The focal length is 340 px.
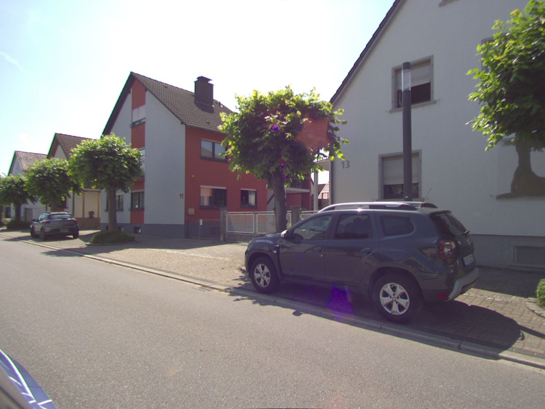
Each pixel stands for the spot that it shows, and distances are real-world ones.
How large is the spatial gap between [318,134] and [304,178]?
2.72 meters

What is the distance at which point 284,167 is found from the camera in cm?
894

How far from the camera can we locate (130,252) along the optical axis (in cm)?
1353

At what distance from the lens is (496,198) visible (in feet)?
27.7

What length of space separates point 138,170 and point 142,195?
517 cm

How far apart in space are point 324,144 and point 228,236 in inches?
356

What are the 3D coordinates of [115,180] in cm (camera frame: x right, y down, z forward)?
(-737, -112, 1638)

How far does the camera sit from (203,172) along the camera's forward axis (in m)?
19.6

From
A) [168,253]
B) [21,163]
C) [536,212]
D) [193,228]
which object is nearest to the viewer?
[536,212]

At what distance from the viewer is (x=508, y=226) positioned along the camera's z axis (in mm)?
8253

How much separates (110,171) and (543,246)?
16405 millimetres

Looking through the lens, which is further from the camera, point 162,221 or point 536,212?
point 162,221

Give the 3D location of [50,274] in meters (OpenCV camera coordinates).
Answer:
(-5.36, 1.63, 8.46)

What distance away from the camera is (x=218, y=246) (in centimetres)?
1458

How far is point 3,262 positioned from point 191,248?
19.5 feet

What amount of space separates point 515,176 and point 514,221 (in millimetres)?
1246

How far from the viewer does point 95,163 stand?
16.1 meters

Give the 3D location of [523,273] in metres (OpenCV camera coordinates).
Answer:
(5.73, 1.52, 7.55)

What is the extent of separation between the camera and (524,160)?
8.46 meters

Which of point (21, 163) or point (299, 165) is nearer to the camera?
point (299, 165)

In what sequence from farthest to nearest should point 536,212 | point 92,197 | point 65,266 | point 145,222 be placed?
1. point 92,197
2. point 145,222
3. point 65,266
4. point 536,212

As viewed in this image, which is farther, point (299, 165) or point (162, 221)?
point (162, 221)

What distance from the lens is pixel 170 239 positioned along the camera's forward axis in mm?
18604
